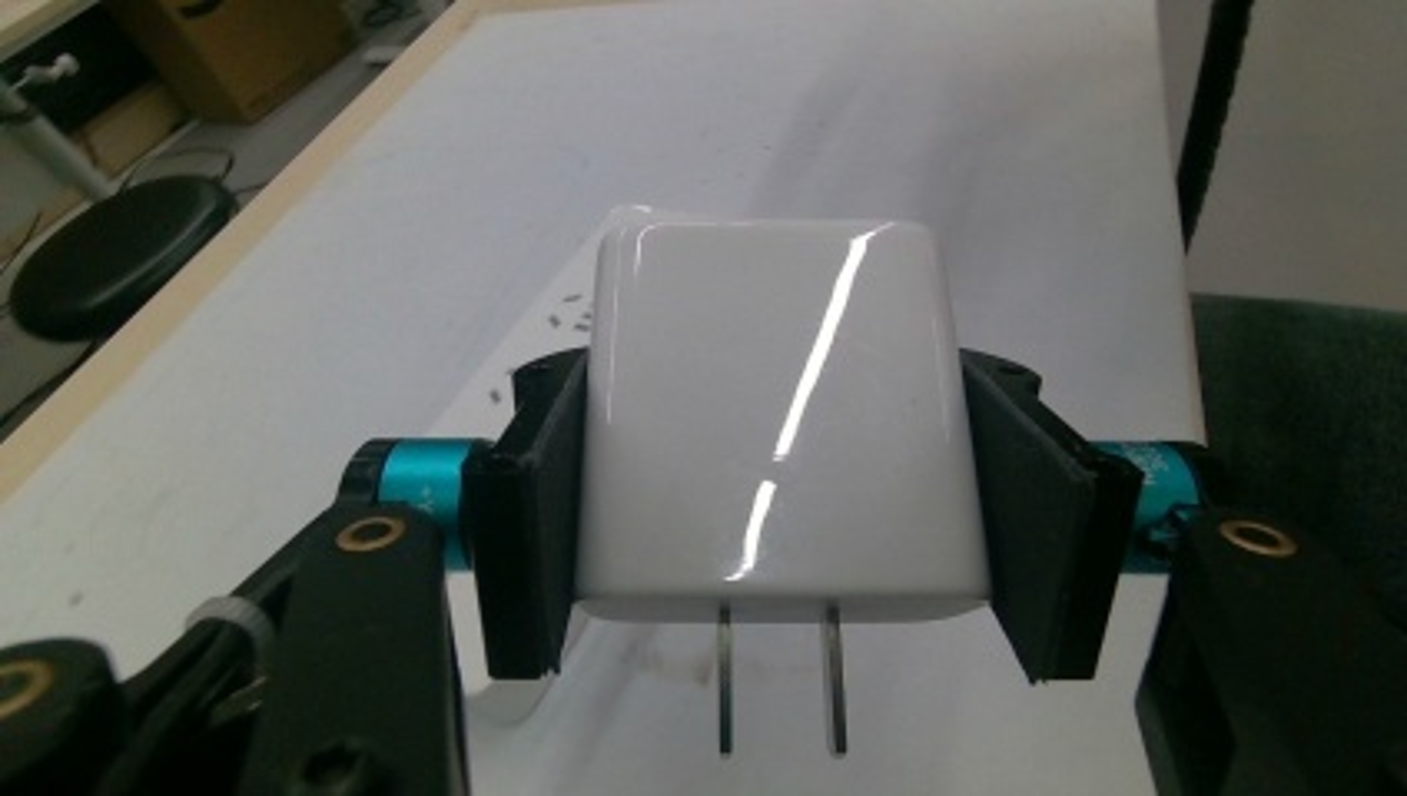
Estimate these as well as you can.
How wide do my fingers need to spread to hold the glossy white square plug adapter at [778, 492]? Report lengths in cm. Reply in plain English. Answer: The width across the glossy white square plug adapter at [778, 492] works out to 5.0 centimeters.
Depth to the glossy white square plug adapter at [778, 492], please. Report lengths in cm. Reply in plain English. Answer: Measured from the camera, the glossy white square plug adapter at [778, 492] is 9.0 centimeters away.
